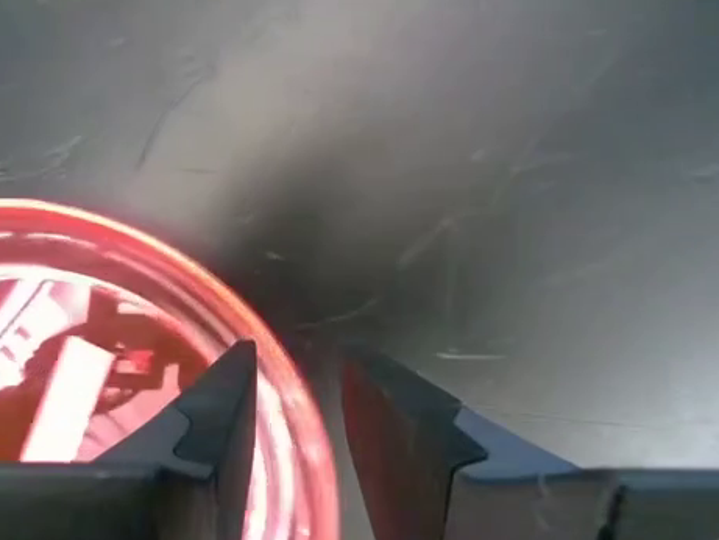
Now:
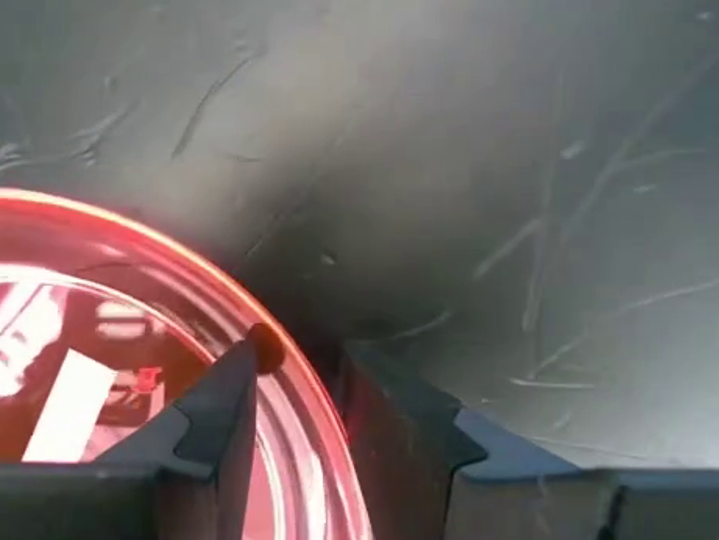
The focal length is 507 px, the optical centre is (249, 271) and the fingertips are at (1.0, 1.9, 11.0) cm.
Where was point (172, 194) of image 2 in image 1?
[137, 203]
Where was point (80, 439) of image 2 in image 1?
[78, 428]
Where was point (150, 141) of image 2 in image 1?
[114, 157]
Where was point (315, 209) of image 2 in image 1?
[263, 213]
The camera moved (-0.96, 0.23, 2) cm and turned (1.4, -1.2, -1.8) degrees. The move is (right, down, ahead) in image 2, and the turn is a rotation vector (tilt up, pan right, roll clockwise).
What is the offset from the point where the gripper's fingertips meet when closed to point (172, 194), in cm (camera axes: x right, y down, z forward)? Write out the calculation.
In image 1: (137, 203)
Lens distortion: small
Corrected for the turn = (137, 203) rotated by (-1.4, 1.2, 1.8) degrees = (150, 213)
Disparity in x = 150 - 172 = -22 px
Pixels from centre = 150 - 249 = -99 px
Depth = (focal length × move right - pixels from centre × move ahead) / disparity = (507 × (-0.96) - (-99) × 2) / (-22) = (-486.72 - (-198)) / (-22) = -288.72 / (-22) = 13.1 cm
Right of the camera = (x - centre x) × depth / focal length = (172 - 249) × 13.1 / 507 = -2.0 cm
Down from the camera = (y - centre y) × depth / focal length = (194 - 271) × 13.1 / 507 = -2.0 cm
Offset = (right, down, depth) - fingertips = (-2.0, -2.0, 13.1) - (1.0, 1.9, 11.0) = (-3.0, -3.9, 2.1) cm
Would the fingertips close on that exact spot? no
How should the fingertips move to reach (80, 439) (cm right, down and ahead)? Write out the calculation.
In image 1: (78, 428)
Lens distortion: small
Corrected for the turn = (78, 428) rotated by (-1.4, 1.2, 1.8) degrees = (83, 435)
Disparity in y = 435 - 439 = -4 px, too small to triangulate
Estimated depth ≈ 12.9 cm
Right of the camera = (x - centre x) × depth / focal length = (80 - 249) × 12.9 / 507 = -4.3 cm
Down from the camera = (y - centre y) × depth / focal length = (439 - 271) × 12.9 / 507 = 4.3 cm
Offset = (right, down, depth) - fingertips = (-4.3, 4.3, 12.9) - (1.0, 1.9, 11.0) = (-5.3, 2.4, 1.9) cm
Would the fingertips close on that exact spot? no
